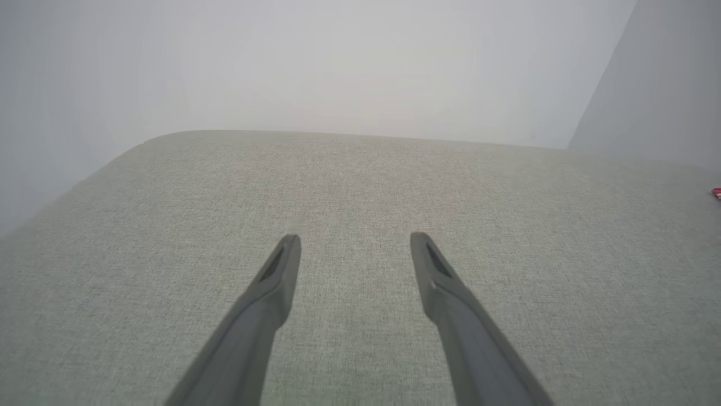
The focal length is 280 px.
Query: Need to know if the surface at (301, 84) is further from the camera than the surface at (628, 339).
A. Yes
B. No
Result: A
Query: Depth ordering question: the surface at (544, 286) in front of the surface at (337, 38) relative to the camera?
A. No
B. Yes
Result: B
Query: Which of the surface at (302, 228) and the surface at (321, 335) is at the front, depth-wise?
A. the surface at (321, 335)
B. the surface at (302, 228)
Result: A
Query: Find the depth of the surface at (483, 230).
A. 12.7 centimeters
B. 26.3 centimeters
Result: B
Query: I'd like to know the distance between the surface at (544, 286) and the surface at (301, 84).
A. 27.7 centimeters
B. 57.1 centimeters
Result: B
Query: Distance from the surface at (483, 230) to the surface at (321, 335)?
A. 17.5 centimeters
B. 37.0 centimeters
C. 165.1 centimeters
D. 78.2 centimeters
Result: A
